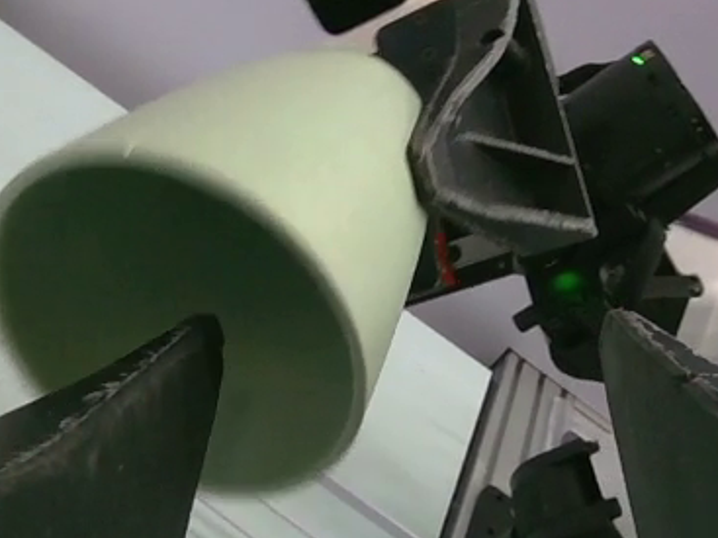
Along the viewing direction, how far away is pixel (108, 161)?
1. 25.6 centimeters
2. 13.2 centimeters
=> 2
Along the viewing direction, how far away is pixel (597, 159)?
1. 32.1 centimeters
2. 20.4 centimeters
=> 1
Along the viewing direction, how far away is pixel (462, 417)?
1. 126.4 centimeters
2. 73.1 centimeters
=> 2
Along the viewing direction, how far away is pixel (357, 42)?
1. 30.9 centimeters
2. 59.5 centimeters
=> 1
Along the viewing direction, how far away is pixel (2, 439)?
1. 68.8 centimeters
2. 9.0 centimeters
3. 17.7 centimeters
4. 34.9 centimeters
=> 2
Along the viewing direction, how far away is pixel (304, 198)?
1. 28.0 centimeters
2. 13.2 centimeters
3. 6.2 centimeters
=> 2
